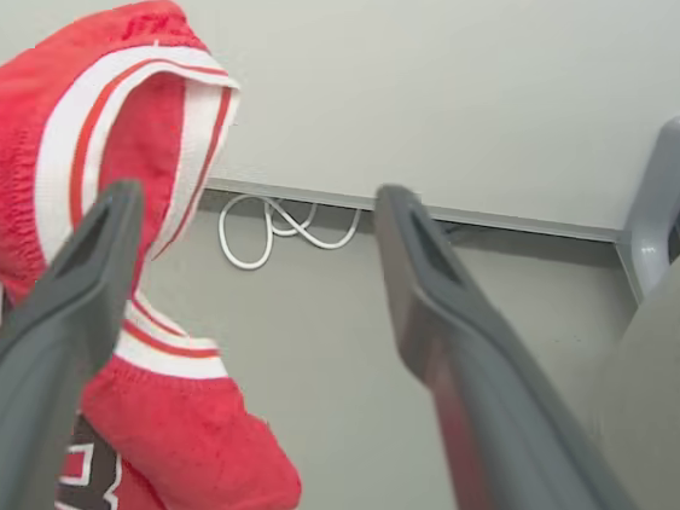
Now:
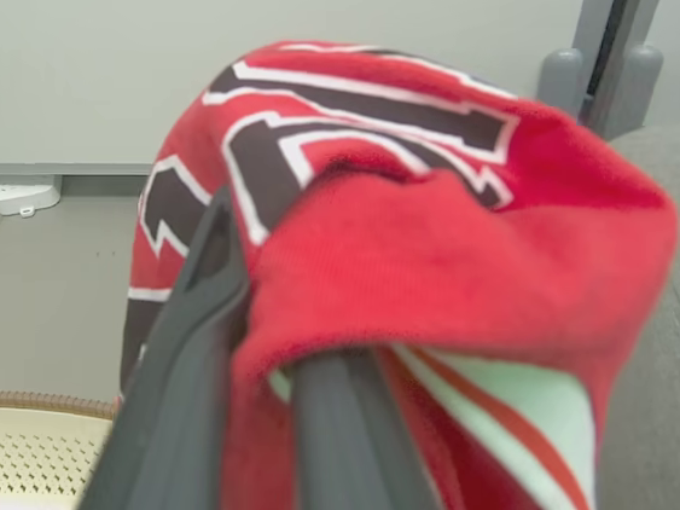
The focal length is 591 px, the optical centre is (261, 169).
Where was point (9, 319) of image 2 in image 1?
hidden
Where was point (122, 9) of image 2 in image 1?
[243, 25]
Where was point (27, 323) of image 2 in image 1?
hidden
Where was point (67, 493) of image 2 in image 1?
hidden
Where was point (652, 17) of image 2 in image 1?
out of view
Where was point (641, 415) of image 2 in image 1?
out of view
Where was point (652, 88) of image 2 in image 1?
out of view
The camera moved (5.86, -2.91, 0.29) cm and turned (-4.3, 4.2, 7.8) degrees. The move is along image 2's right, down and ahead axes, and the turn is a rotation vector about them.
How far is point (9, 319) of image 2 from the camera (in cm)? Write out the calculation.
Match in image 1: hidden, so can't triangulate
Depth ≈ 71.9 cm
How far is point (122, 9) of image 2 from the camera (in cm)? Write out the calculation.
Match in image 1: (243, 25)
Lens distortion: small
Without the rotation = (243, 25) rotated by (4.3, -4.2, -7.8) degrees = (176, -17)
Parallax in x = 176 − 122 = 54 px
Pixels from centre = 176 − 261 = -85 px
Depth = (focal length × move right − pixels from centre × move ahead) / parallax = (591 × 5.86 − (-85) × 0.29) / 54 = (3463.26 − (-24.65)) / 54 = 3487.91 / 54 = 64.6 cm
